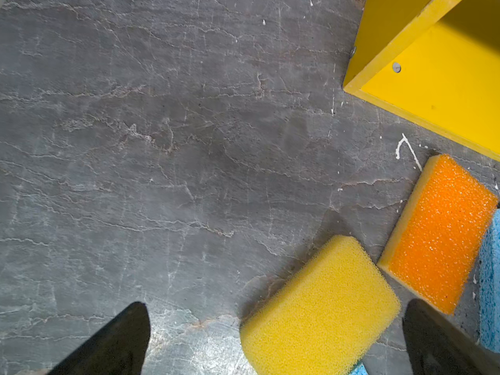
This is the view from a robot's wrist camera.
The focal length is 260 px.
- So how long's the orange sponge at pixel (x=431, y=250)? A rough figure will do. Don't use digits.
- Eleven centimetres.
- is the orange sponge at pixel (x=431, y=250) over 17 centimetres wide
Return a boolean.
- False
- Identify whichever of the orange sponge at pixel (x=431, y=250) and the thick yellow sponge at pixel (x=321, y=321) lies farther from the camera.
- The orange sponge.
